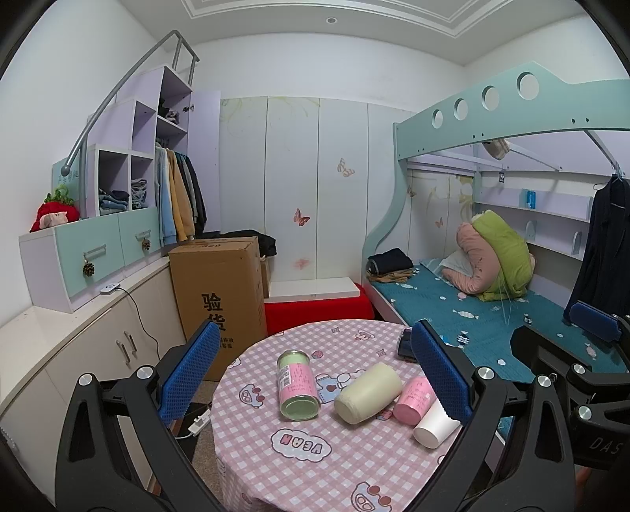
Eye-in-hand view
[request] Depth estimate for the spot at x=112, y=193, please. [cm]
[reply] around 78.7 cm
[request] Which is the more distant of the spot at x=502, y=366 and the spot at x=273, y=318?
[reply] the spot at x=273, y=318
[request] Would the spot at x=248, y=132 be farther from the viewpoint than the spot at x=307, y=377?
[reply] yes
[request] The spot at x=211, y=273 or the spot at x=196, y=232, which one's closer?
[reply] the spot at x=211, y=273
